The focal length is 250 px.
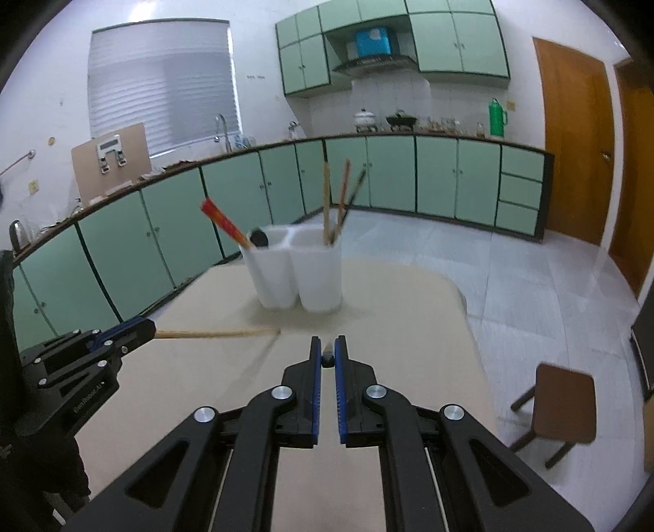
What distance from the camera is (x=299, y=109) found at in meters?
2.520

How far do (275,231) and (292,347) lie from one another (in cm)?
18.8

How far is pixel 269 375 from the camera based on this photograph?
30.4cm

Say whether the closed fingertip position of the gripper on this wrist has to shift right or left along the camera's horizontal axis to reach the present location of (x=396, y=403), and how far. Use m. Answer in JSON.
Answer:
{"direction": "right", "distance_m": 0.022}

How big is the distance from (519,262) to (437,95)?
5.786 feet

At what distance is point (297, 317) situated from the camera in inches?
15.67

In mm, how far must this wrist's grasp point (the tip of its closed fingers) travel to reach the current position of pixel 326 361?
14

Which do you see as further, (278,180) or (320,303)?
(278,180)

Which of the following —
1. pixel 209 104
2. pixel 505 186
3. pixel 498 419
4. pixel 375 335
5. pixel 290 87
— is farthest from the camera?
pixel 290 87

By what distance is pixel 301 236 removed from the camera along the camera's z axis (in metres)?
0.383

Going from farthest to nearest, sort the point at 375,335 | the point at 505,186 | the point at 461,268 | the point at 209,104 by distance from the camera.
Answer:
the point at 209,104
the point at 505,186
the point at 461,268
the point at 375,335

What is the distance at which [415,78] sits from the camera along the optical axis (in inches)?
71.16

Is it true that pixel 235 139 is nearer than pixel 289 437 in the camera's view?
No

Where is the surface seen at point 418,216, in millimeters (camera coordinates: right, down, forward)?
(830, -567, 2131)

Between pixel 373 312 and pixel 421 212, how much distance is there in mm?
1975

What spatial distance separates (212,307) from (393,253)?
134.6 cm

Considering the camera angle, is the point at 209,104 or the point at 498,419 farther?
the point at 209,104

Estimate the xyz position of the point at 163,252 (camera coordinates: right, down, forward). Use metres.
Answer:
(-1.004, -0.162, 1.298)

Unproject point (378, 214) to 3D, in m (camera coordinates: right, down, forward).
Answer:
(0.486, -0.615, 2.298)

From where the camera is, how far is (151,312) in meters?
1.300

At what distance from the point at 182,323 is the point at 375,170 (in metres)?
2.161

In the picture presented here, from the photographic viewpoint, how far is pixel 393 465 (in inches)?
1.95

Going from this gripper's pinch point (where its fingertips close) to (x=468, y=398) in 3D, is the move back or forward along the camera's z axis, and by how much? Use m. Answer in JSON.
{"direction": "forward", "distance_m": 0.104}

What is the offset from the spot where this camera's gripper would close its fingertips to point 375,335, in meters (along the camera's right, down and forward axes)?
(0.068, 0.044, 0.216)

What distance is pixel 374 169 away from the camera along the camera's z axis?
2.135 m

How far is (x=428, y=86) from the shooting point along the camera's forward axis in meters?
1.794
